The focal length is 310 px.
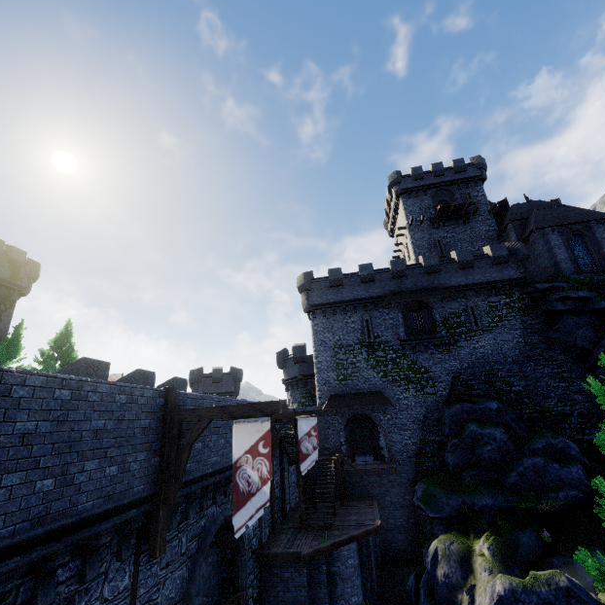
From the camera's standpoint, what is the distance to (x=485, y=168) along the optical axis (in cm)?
3845

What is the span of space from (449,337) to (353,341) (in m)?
8.41

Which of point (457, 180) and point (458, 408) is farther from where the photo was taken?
point (457, 180)

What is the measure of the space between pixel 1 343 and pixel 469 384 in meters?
37.9

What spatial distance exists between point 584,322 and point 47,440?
33084mm

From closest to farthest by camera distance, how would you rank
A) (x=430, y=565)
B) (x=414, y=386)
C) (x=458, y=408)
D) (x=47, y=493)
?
(x=47, y=493) < (x=430, y=565) < (x=458, y=408) < (x=414, y=386)

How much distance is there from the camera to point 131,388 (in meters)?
7.69

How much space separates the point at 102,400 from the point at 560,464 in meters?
24.3

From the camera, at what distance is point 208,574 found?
12654mm

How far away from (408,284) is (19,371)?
28.3m

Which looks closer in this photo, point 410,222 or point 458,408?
point 458,408

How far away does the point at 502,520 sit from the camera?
17.4 meters

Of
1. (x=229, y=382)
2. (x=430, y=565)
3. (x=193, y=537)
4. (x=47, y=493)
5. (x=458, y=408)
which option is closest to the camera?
(x=47, y=493)

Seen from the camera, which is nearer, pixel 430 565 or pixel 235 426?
pixel 235 426

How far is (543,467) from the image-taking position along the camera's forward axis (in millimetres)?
18679

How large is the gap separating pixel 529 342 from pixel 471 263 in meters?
8.23

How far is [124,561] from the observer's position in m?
7.40

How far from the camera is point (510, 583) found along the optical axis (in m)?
11.7

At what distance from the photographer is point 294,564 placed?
1530 cm

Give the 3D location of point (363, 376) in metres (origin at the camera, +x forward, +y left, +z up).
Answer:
(27.50, -5.43, -6.60)

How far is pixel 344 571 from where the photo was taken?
15494mm

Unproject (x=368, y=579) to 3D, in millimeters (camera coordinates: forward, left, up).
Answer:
(16362, -3487, -14594)

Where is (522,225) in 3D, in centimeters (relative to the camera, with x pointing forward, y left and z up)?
(3250, -2323, 812)
